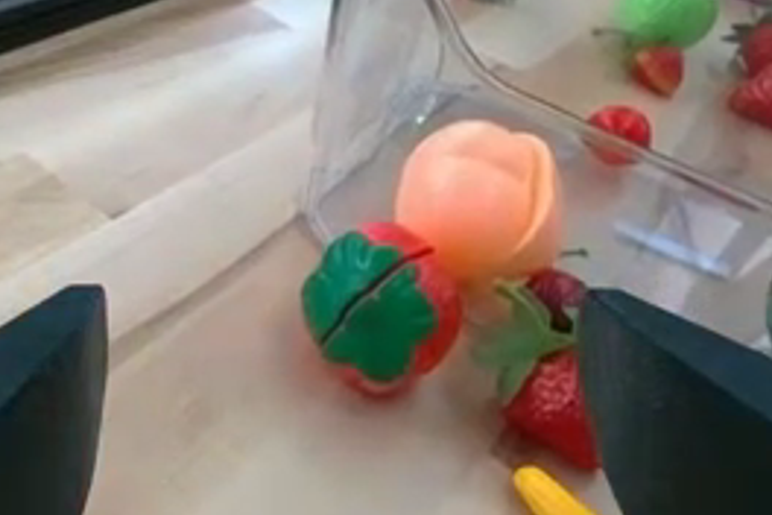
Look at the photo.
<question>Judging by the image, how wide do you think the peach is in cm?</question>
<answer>About 5.0 cm across.</answer>
